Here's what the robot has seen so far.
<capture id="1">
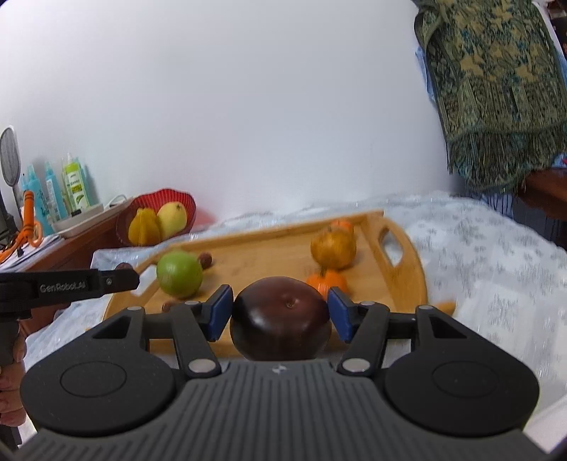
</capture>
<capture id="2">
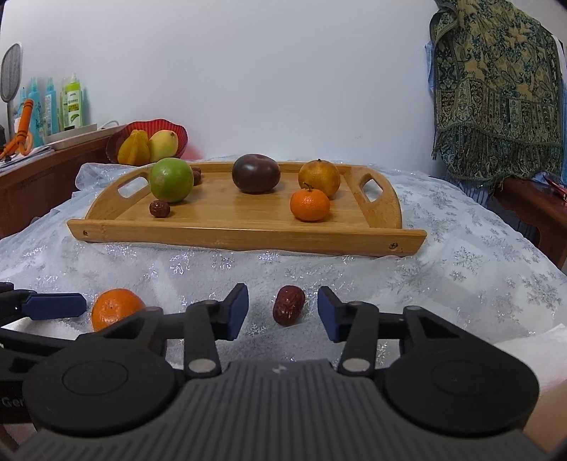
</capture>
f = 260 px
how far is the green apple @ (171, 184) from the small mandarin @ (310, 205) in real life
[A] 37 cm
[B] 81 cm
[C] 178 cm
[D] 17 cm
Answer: D
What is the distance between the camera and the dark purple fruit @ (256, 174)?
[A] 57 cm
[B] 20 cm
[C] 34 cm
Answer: C
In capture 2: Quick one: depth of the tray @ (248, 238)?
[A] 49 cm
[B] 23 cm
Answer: B
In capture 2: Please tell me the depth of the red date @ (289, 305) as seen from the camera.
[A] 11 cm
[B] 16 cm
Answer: B
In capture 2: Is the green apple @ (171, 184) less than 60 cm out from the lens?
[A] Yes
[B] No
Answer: A
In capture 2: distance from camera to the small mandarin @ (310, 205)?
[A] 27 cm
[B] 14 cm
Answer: A
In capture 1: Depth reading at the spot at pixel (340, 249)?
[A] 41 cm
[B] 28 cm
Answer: B
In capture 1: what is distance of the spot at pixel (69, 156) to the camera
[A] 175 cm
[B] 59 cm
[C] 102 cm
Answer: B
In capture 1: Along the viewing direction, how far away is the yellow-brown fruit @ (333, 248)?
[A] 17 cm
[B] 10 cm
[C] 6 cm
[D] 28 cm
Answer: D
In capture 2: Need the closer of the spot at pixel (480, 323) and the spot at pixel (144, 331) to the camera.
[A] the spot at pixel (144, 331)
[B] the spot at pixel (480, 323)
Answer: A
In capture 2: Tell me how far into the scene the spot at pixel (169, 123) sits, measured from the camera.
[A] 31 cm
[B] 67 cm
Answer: B
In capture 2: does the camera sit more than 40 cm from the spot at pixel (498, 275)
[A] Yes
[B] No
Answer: B
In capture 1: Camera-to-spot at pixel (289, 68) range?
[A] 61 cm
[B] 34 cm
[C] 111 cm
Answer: A
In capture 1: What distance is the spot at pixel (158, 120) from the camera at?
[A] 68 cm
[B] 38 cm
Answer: A
